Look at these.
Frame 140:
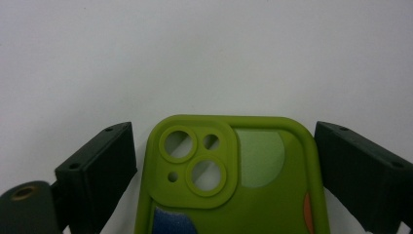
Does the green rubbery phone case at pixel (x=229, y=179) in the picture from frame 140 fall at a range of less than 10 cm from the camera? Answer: yep
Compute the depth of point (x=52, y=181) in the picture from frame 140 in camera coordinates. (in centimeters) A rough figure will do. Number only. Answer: 11
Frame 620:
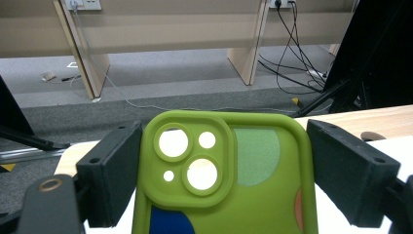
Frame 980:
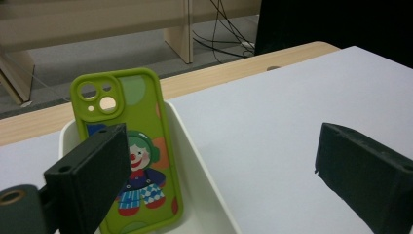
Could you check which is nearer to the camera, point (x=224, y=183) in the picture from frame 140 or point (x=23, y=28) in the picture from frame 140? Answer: point (x=224, y=183) in the picture from frame 140
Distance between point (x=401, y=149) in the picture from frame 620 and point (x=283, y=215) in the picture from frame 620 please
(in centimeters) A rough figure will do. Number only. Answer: 40
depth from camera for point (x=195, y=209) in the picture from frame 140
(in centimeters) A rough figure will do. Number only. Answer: 8
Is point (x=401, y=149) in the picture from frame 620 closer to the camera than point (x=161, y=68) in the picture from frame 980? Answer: yep
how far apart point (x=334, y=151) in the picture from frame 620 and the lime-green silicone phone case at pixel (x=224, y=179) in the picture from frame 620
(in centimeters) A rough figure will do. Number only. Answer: 4
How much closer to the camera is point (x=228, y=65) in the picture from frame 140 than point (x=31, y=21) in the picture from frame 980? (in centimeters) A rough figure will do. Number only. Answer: 103
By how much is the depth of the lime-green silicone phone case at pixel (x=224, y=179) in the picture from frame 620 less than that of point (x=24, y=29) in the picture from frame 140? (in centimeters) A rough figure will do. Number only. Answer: 6
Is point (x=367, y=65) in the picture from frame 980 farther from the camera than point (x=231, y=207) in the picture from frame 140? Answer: yep
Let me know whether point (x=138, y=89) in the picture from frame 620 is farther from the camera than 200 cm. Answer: nope
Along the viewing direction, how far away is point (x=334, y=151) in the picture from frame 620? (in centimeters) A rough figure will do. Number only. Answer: 8
